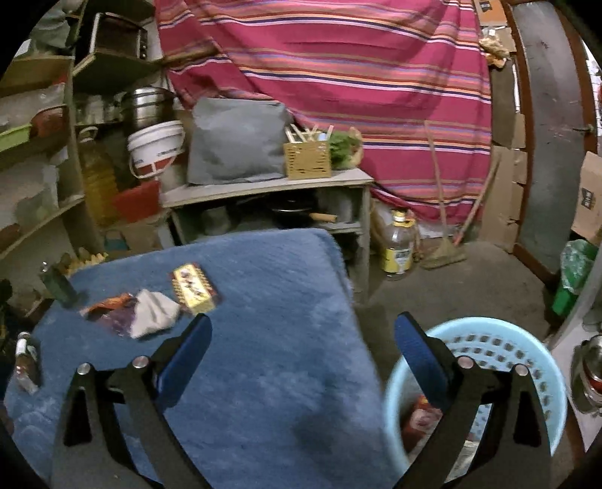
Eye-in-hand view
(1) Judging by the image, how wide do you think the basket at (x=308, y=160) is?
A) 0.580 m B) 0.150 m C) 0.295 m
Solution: B)
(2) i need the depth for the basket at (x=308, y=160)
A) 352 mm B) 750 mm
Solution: B)
